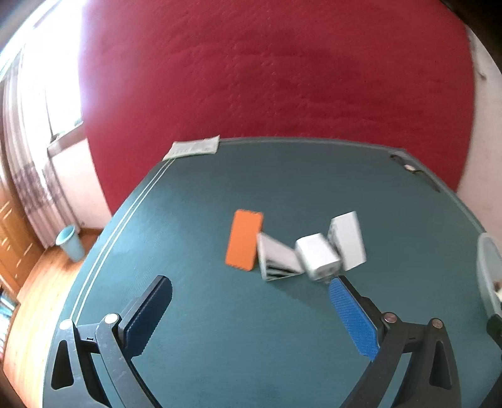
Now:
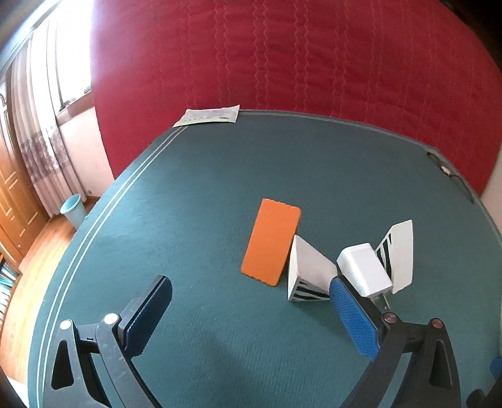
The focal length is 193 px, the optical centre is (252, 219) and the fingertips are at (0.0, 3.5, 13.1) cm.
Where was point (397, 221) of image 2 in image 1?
[341, 213]
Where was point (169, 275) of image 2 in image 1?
[168, 276]
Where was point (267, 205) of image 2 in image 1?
[239, 214]
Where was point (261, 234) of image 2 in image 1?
[237, 235]
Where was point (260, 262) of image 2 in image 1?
[237, 255]
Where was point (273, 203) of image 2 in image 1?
[244, 212]
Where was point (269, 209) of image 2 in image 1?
[241, 217]
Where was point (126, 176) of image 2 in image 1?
[129, 204]
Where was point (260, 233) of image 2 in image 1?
[236, 234]
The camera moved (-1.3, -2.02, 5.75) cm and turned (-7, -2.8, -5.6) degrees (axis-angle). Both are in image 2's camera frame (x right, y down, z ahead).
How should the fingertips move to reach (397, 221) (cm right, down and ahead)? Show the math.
In image 1: (341, 213)
Lens distortion: too large to triangulate
Depth ≈ 17.4 cm
Right of the camera ≈ 16.6 cm
Down from the camera ≈ 0.2 cm
Offset = (right, down, depth) − fingertips = (16.6, 0.2, 17.4) − (0.0, 3.5, 13.1) = (16.6, -3.3, 4.3) cm
Between the fingers? no
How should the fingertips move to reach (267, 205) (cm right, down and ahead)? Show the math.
In image 1: (239, 214)
Lens distortion: small
Corrected for the turn = (239, 214) rotated by (7, 2.8, 5.6) degrees = (250, 189)
Shift in x = 250 − 267 = -17 px
Pixels from centre = 250 − 252 = -2 px
Depth = (focal length × move right − pixels from centre × move ahead) ÷ shift = (193 × (-1.3) − (-2) × 5.75) ÷ (-17) = (-250.9 − (-11.5)) ÷ (-17) = -239.4 ÷ (-17) = 14.1 cm
Right of the camera = (x − centre x) × depth ÷ focal length = (267 − 252) × 14.1 ÷ 193 = 1.1 cm
Down from the camera = (y − centre y) × depth ÷ focal length = (205 − 219) × 14.1 ÷ 193 = -1.0 cm
Offset = (right, down, depth) − fingertips = (1.1, -1.0, 14.1) − (0.0, 3.5, 13.1) = (1.1, -4.5, 1.0) cm
Between the fingers? no
